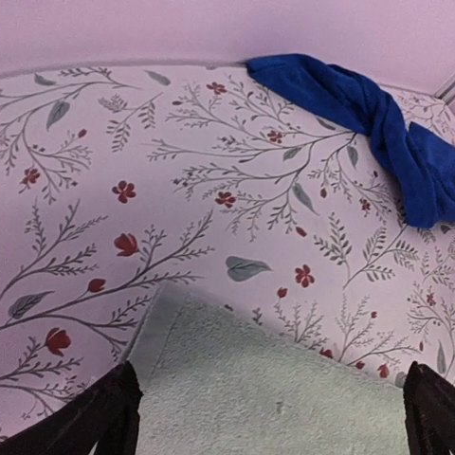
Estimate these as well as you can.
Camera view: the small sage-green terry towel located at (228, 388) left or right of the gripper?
left

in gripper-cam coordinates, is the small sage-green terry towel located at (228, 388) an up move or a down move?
down

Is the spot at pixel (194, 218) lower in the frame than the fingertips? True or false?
false

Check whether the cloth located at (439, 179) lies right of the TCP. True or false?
true

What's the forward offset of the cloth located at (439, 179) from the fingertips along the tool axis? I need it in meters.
0.244 m

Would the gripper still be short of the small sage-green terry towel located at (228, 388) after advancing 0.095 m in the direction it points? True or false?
false

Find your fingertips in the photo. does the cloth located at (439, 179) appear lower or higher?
higher

